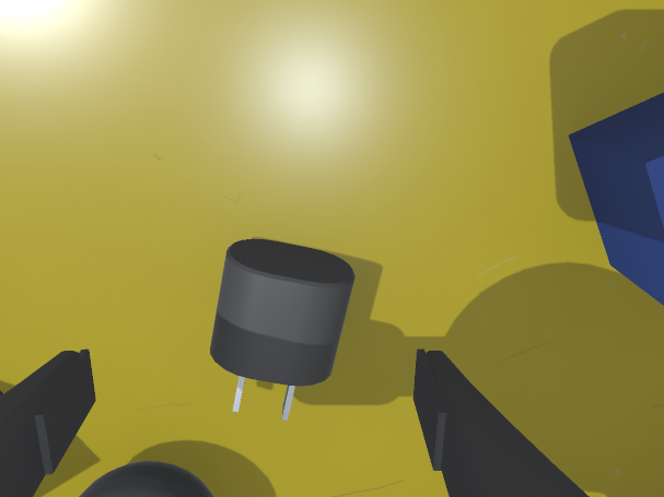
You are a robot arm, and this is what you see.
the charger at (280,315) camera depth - 137 mm
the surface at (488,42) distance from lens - 144 mm
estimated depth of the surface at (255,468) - 180 mm
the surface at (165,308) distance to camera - 163 mm
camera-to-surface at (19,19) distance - 140 mm
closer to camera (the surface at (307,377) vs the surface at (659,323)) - The surface at (307,377)
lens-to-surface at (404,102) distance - 148 mm
